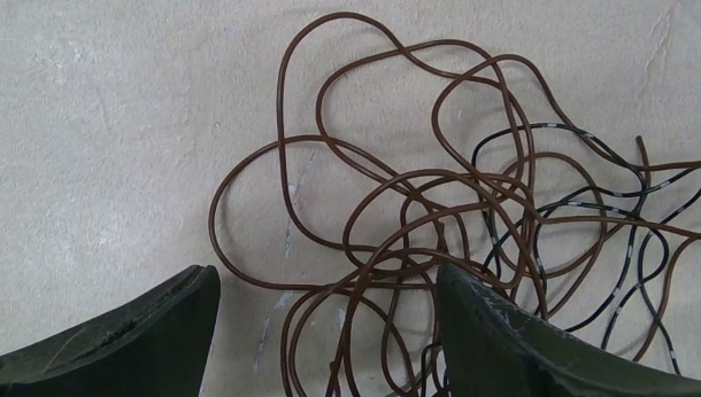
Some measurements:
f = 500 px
Q: From the camera's point of view, is the spot at (302, 365) more than 3 inches away?
A: Yes.
Q: What depth does the camera see the spot at (399, 195) at (inches)? Number only.
A: 6.7
Q: Need depth of the spot at (341, 305) from the camera. [inches] Number only.
A: 6.6
